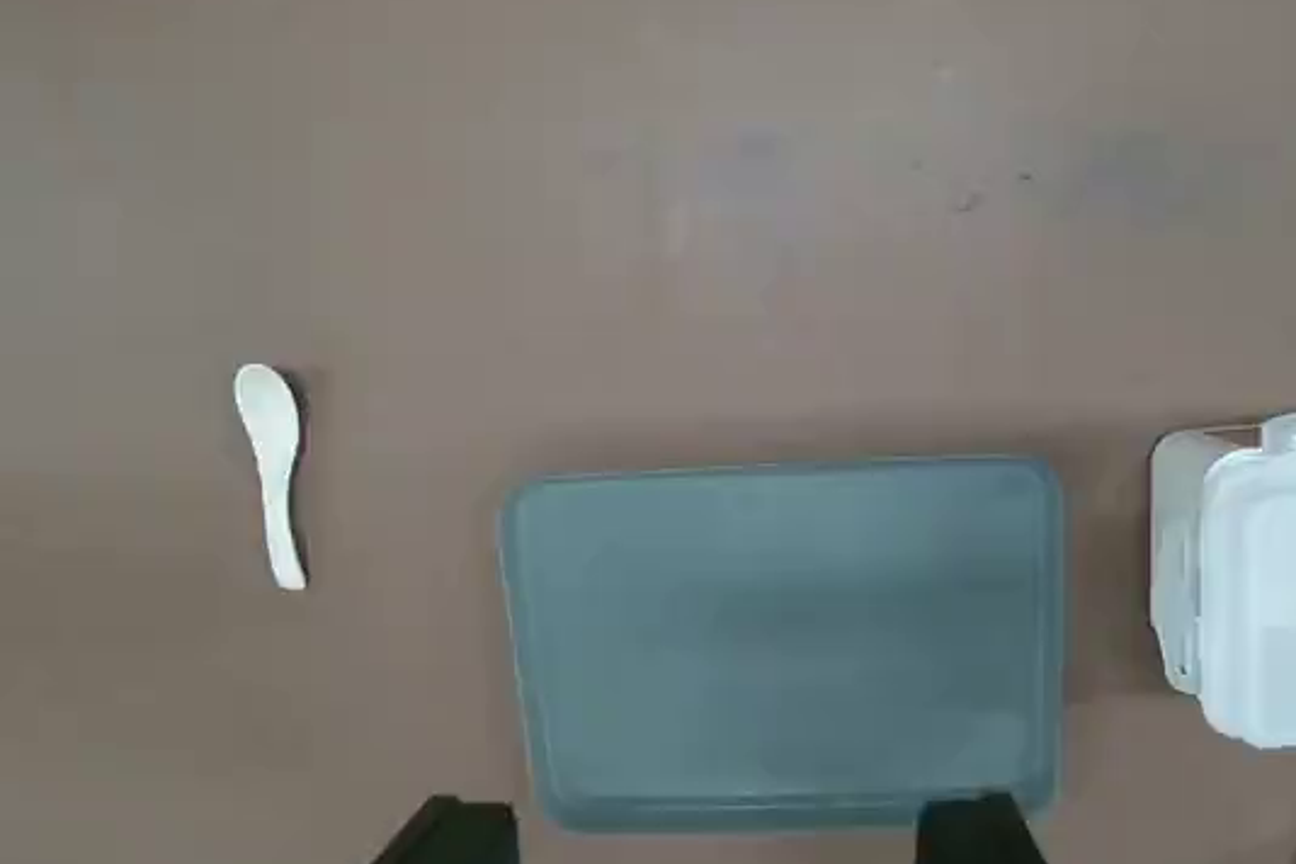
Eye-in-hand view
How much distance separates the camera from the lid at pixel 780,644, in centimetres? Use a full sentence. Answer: The camera's distance to the lid at pixel 780,644 comes out to 60.4cm.
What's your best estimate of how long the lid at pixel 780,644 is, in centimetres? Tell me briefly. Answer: At its longest, the lid at pixel 780,644 measures roughly 35.0cm.
